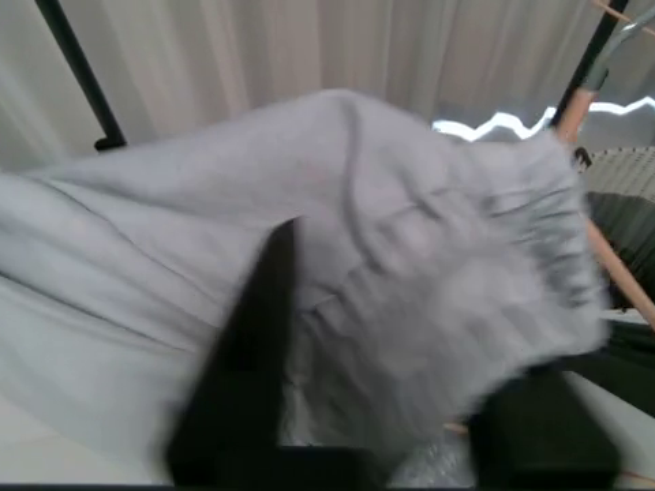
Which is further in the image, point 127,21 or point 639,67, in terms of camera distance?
point 639,67

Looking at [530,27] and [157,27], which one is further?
[530,27]

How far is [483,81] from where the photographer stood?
1494 mm

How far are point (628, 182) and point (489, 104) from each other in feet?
2.162

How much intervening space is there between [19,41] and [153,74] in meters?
0.328

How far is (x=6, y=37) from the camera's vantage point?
3.583 ft

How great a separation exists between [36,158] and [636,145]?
210.3 cm

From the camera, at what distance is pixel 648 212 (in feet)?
3.582

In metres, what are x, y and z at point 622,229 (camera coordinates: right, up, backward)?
(0.780, 0.041, -1.156)

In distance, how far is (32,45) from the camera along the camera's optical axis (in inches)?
44.32

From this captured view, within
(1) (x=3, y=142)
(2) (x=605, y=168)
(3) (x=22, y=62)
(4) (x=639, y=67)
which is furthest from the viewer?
(4) (x=639, y=67)

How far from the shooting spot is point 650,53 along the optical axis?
1.515 meters

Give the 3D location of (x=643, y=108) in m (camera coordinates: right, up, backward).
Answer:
(1.238, 0.538, -1.715)

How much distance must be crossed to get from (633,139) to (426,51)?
91.6cm

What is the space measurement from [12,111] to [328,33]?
945 millimetres

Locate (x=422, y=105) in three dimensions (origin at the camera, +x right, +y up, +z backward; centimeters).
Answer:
(32.3, 47.4, -149.2)

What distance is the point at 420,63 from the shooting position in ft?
4.503

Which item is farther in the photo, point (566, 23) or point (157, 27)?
point (566, 23)

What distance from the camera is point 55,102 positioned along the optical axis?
4.168 feet

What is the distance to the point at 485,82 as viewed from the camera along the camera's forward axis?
1.494 meters

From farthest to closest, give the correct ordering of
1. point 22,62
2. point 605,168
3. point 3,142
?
point 3,142, point 22,62, point 605,168

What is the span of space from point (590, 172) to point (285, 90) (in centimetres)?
89.5

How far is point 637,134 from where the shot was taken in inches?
65.32
